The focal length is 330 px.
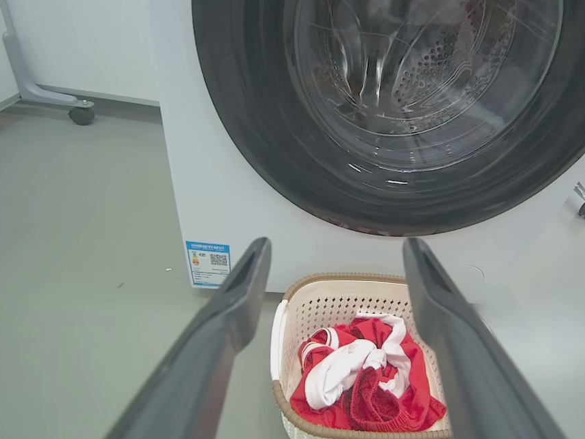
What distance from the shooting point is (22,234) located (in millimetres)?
738

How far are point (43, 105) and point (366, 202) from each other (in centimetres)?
126.0

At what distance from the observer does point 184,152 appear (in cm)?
46.8

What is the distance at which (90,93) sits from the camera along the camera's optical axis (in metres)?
1.20

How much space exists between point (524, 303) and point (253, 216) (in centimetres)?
67.6

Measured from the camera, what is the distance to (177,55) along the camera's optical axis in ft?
1.30

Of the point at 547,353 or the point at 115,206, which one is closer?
the point at 547,353

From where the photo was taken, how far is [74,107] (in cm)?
116.2

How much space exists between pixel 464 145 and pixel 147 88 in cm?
106.2

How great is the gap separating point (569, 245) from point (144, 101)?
1.48m

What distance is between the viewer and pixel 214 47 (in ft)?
1.21

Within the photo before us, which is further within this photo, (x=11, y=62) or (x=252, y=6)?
(x=11, y=62)

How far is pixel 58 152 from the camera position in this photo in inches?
39.79

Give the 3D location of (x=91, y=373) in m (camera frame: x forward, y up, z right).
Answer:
(0.524, -0.235, -0.305)

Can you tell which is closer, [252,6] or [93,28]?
[252,6]

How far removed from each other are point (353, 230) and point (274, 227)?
124 millimetres

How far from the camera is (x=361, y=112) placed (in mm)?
451

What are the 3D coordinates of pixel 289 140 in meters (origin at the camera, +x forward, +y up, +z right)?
(0.426, 0.098, -0.002)

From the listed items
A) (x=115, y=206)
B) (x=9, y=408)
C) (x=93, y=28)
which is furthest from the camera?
(x=93, y=28)

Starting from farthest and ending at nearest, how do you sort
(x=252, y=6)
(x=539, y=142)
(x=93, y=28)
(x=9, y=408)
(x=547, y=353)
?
(x=93, y=28)
(x=547, y=353)
(x=9, y=408)
(x=539, y=142)
(x=252, y=6)

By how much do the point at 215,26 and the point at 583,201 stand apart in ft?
4.81

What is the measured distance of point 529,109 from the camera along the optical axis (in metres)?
0.40

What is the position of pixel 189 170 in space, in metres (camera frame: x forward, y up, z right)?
(0.484, 0.066, -0.140)
